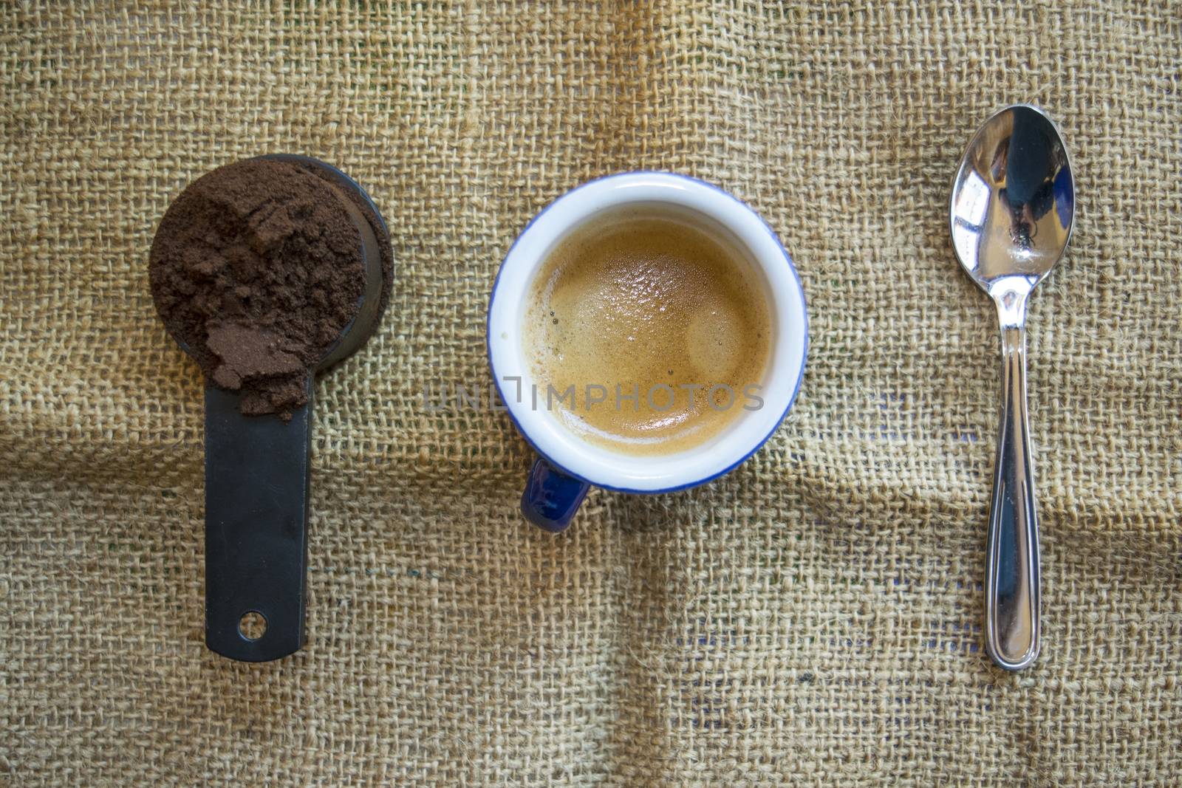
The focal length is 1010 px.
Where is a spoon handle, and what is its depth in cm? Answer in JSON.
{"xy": [1013, 521], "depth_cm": 23.1}
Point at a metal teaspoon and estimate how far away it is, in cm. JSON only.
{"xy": [1006, 269], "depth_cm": 23.2}
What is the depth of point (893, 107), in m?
0.23
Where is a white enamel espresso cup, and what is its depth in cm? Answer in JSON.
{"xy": [604, 462], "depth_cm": 20.2}
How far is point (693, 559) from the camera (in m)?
0.23
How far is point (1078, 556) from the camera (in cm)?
23.7
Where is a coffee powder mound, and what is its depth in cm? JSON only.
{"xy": [258, 278], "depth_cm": 21.0}
